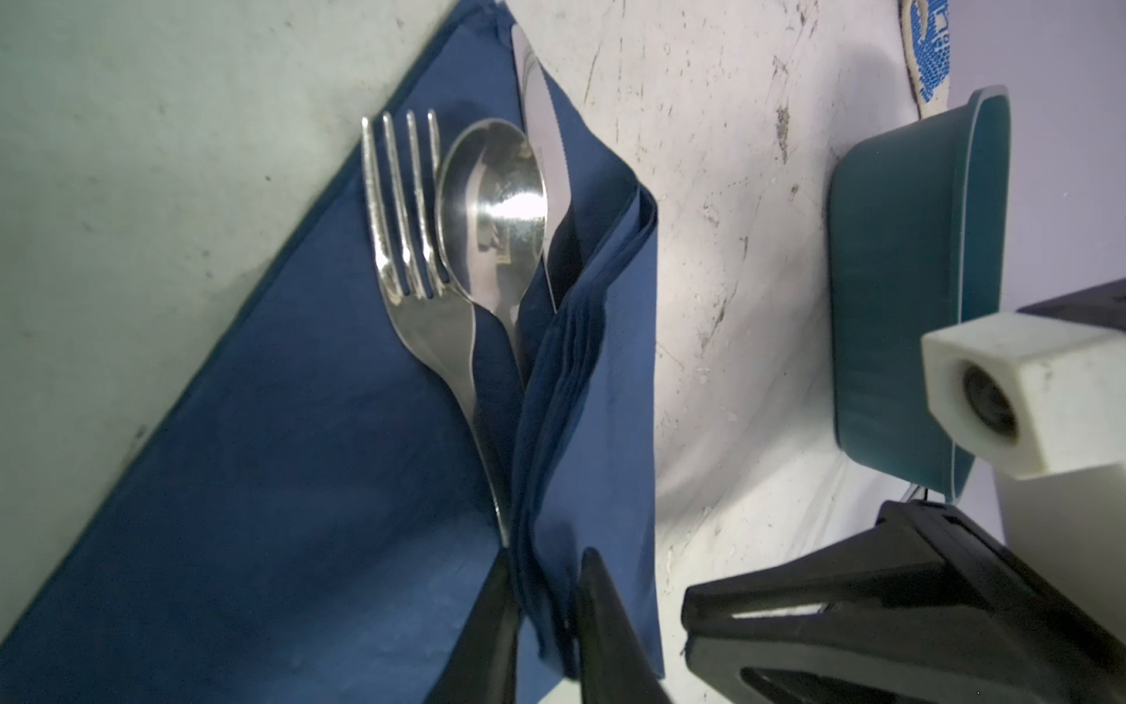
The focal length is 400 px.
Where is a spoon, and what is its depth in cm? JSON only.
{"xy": [490, 203], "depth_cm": 10.7}
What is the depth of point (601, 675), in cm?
6.0
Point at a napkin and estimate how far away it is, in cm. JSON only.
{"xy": [275, 565], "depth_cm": 9.1}
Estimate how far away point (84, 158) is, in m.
0.070
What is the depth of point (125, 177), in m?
0.073
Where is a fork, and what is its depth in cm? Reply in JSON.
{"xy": [431, 318], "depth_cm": 10.7}
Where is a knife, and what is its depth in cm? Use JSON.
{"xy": [541, 123], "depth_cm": 12.3}
